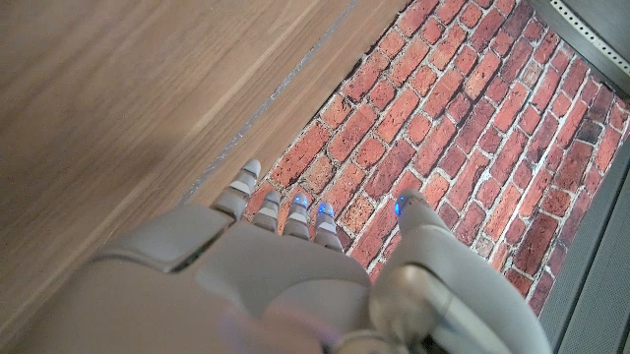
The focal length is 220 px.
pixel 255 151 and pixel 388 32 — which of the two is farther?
pixel 388 32

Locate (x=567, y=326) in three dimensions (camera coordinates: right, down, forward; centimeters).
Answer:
(128.9, 68.3, 113.7)

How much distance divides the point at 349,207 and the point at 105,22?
0.518 m

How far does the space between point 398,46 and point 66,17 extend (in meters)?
0.749

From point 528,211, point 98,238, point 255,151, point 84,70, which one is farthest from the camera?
point 528,211

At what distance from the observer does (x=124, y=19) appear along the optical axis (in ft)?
0.356

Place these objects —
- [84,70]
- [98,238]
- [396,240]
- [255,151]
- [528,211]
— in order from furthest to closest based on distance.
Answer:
[528,211] → [396,240] → [255,151] → [98,238] → [84,70]

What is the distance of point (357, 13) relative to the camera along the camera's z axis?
0.380 m

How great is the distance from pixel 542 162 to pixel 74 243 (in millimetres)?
1050

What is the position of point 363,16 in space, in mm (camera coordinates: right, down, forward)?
(85, -297, 416)

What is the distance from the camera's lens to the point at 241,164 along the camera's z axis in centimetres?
36.6

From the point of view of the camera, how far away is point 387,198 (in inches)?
23.29

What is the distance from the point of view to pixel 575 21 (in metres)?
1.454

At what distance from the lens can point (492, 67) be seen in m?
0.713

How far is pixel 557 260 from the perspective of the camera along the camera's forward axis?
2.048ft

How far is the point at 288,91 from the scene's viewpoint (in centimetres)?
34.2

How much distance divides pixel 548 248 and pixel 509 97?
0.439 metres

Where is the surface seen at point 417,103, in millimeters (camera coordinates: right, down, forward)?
(293, -222, 650)

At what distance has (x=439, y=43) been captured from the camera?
69.7 cm

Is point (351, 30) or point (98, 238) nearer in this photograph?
point (98, 238)

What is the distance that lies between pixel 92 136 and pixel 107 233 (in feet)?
0.352

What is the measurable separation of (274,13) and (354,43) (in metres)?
0.342

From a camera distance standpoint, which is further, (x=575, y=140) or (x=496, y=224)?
(x=575, y=140)
